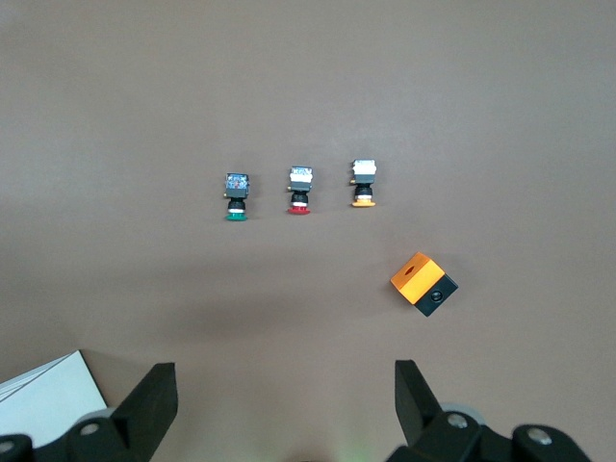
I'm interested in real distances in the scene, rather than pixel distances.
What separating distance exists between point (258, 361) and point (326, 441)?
8.05 inches

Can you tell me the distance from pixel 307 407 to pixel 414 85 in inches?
23.97

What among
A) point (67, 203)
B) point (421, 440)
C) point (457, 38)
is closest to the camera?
point (421, 440)

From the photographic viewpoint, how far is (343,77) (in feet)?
2.050

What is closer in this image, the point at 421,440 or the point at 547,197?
the point at 421,440

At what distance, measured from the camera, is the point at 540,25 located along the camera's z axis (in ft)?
2.002

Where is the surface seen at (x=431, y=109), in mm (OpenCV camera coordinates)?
(206, -209, 630)

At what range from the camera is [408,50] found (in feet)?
2.028

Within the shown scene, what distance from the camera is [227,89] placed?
0.630 m

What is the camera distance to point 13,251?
667mm

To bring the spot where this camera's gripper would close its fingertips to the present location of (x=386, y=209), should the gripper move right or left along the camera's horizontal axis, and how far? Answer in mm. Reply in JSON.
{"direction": "right", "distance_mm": 144}

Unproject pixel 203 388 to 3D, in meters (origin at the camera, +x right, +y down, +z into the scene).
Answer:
(-0.200, 0.292, 0.693)

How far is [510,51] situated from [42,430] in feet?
3.103

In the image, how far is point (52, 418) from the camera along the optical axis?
571 millimetres

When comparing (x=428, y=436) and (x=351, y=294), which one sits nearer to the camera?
(x=428, y=436)

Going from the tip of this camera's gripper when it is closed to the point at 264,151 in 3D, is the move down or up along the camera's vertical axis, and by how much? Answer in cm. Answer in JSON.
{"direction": "up", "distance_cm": 19.9}

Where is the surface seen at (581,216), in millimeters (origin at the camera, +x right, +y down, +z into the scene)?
(477, -29, 647)

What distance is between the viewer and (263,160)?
64.4 cm

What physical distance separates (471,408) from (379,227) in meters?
0.386

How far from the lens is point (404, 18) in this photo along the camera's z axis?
612 millimetres

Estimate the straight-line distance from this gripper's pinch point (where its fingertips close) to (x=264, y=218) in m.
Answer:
0.505

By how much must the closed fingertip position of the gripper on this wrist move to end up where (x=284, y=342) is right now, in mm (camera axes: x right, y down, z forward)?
(-36, 141, 518)

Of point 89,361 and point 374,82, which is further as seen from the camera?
point 89,361

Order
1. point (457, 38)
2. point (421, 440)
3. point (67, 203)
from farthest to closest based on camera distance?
point (67, 203) > point (457, 38) > point (421, 440)

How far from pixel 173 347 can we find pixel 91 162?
0.363m

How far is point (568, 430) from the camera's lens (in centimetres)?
69.5

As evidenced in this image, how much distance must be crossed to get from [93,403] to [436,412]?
2.435ft
